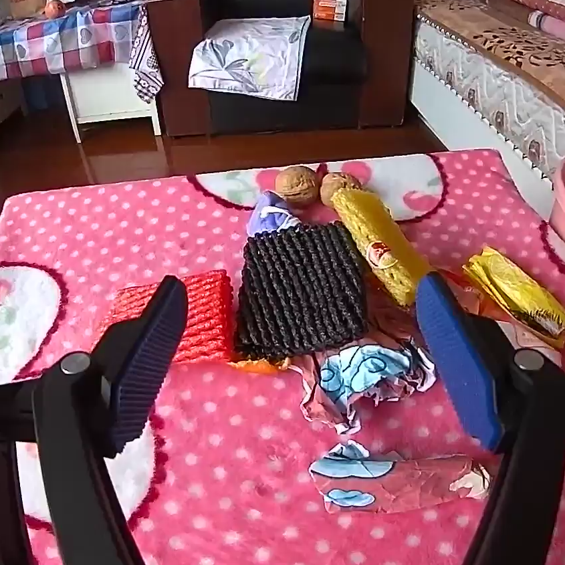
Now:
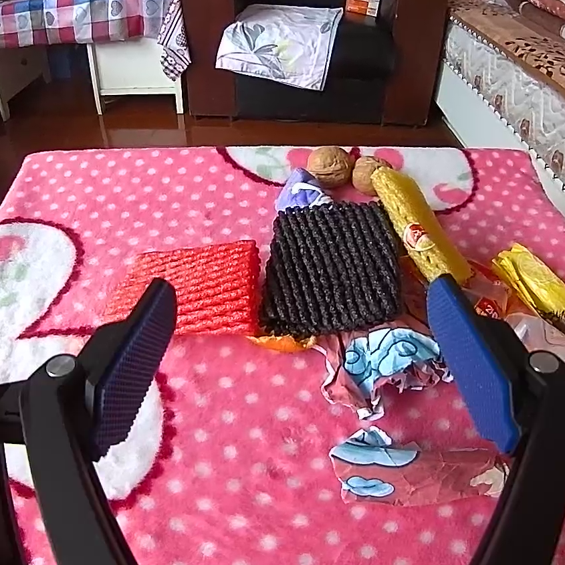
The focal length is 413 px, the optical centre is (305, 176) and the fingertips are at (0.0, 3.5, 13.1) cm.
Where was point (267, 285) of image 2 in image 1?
[240, 312]
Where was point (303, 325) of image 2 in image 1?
[277, 348]
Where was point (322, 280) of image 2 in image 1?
[292, 303]
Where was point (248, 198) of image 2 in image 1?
[220, 225]
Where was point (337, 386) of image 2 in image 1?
[315, 403]
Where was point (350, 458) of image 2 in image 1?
[329, 472]
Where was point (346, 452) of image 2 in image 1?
[325, 467]
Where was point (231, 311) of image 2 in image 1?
[206, 340]
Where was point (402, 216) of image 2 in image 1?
[364, 236]
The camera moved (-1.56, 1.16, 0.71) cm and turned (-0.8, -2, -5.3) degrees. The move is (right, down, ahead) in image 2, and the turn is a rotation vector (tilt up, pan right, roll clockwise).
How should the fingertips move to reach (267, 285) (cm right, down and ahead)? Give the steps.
Same point in image 1: (240, 312)
Lens distortion: too large to triangulate
Estimated depth ~ 22.7 cm
Right of the camera ~ -2.2 cm
Down from the camera ~ 6.2 cm
From the fingertips = (right, down, depth) - fingertips = (-2.2, 6.2, 22.7) - (0.0, 3.5, 13.1) = (-2.2, 2.7, 9.6) cm
Between the fingers? no
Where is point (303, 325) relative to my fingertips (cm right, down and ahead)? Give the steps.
Same point in image 1: (277, 348)
Lens distortion: too large to triangulate
Estimated depth ~ 20.7 cm
Right of the camera ~ -0.1 cm
Down from the camera ~ 7.8 cm
From the fingertips = (right, down, depth) - fingertips = (-0.1, 7.8, 20.7) - (0.0, 3.5, 13.1) = (-0.1, 4.3, 7.6) cm
Between the fingers? no
